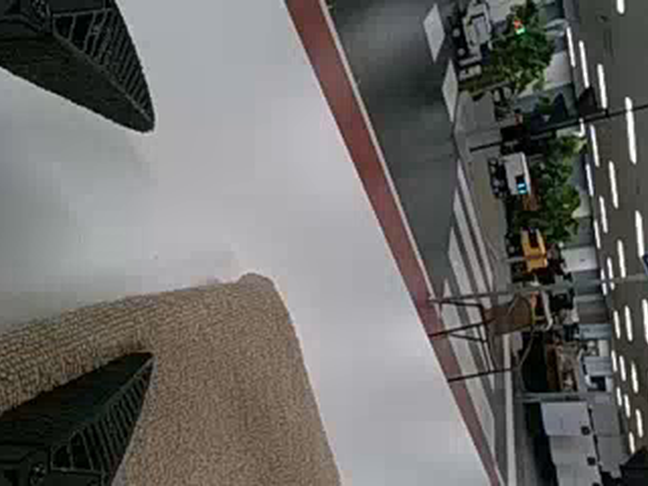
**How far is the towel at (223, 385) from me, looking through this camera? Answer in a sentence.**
It's roughly 22.3 cm from the lens.

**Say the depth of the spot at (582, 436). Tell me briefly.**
Somewhere near 684.3 cm.

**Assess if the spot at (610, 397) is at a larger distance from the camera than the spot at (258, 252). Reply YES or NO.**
YES

